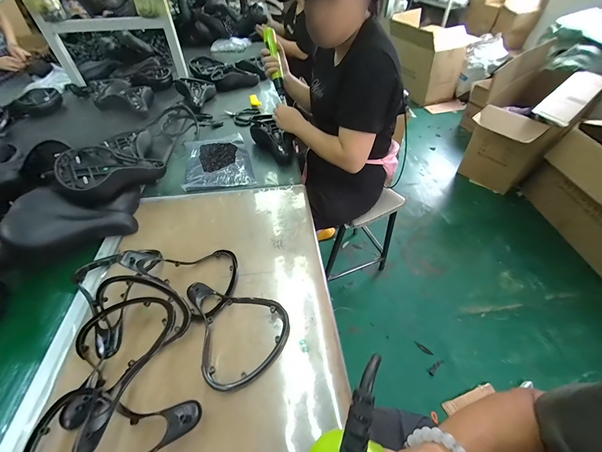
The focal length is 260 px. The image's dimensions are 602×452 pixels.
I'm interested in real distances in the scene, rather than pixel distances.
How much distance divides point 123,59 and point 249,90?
69.0 cm

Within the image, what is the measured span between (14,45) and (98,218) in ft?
5.755

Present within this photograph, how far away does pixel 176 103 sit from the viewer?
4.080 ft

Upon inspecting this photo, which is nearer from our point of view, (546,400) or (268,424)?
(546,400)

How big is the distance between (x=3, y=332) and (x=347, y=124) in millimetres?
983

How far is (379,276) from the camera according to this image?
1.443 meters

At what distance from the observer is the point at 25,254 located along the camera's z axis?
62.0 centimetres

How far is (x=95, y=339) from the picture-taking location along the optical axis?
0.511 m

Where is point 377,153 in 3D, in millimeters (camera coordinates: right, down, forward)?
(249, -234, 859)

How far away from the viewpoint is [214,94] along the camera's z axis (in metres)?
1.327

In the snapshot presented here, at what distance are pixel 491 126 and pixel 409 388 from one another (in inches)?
67.58

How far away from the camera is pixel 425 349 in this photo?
1.193 m

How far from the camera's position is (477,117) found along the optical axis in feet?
6.093

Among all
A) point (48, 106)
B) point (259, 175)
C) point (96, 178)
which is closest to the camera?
point (96, 178)

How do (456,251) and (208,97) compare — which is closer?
(208,97)

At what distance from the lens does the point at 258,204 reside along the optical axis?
0.769 m

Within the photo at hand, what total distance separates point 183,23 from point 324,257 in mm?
1886

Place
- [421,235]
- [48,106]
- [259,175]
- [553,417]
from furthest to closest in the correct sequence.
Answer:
[421,235] > [48,106] > [259,175] > [553,417]

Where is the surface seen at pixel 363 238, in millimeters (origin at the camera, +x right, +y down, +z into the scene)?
(398, 79, 1679)

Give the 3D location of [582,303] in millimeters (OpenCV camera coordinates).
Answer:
(1454, 398, 1368)

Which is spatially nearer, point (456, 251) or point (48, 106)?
point (48, 106)

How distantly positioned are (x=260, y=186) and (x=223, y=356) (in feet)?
1.660

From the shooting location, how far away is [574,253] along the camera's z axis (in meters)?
1.602
